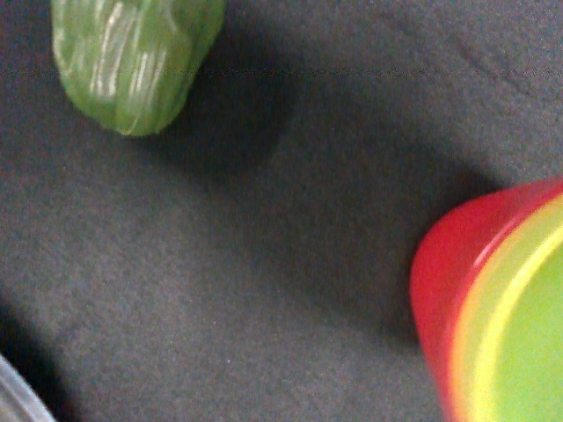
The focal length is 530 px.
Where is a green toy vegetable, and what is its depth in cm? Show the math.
Position in the image: (129, 56)
Edges: (58, 67), (199, 67)
Apparent size = 199 - 58 = 141 px
True size ~ 3.8 cm
Distance = focal length * true size / apparent size = 530 * 3.8 / 141 = 14.3 cm
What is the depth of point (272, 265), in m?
0.176
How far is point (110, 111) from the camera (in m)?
0.150
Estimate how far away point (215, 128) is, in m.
0.176
